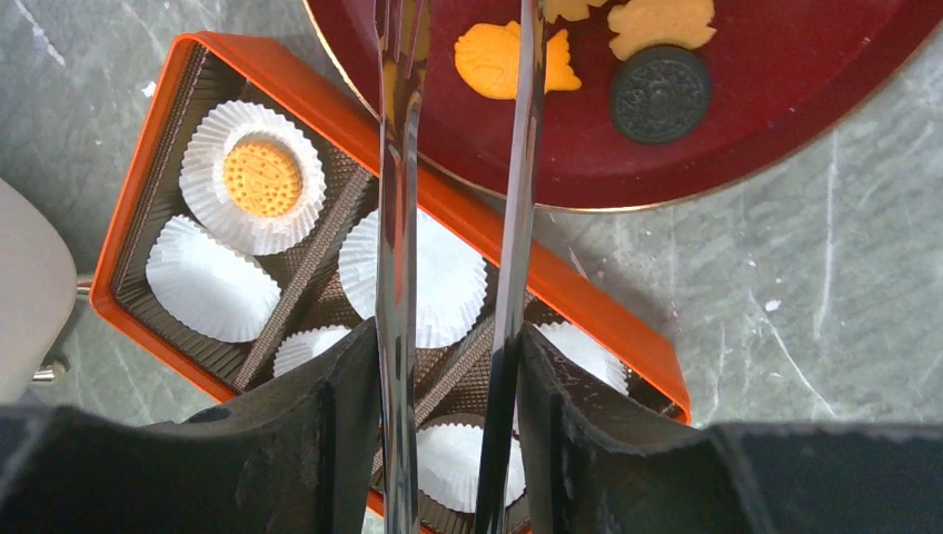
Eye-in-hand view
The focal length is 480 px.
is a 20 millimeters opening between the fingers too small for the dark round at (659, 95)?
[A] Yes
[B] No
A

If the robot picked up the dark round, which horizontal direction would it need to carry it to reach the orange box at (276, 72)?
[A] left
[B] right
A

